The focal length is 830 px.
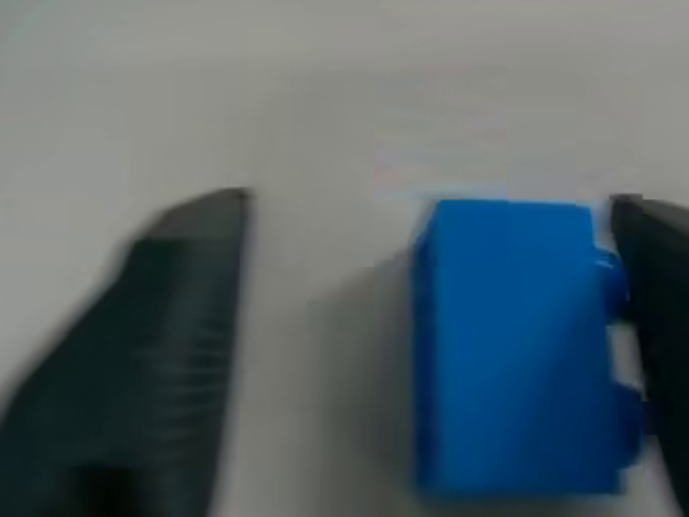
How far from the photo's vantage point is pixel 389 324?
0.103 meters

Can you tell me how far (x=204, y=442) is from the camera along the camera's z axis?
86mm

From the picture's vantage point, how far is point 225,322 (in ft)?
0.311

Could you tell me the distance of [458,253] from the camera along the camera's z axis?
0.097m

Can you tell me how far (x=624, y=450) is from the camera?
0.289 feet

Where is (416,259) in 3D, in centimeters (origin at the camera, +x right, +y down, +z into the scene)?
(0.9, 0.0, 10.4)

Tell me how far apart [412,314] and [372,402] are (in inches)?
0.46

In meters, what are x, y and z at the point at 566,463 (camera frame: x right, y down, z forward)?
(0.023, 0.021, 0.088)

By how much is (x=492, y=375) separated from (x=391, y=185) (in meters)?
0.031

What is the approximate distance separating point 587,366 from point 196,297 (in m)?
0.043

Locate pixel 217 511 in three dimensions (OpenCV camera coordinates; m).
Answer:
(-0.014, 0.028, 0.095)

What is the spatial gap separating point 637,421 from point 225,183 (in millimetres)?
59

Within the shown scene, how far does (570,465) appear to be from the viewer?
0.088m

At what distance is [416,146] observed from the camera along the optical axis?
113 millimetres

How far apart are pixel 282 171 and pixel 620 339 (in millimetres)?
49

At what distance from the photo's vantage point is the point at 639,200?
10.1cm

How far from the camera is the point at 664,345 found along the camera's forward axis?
0.089 metres
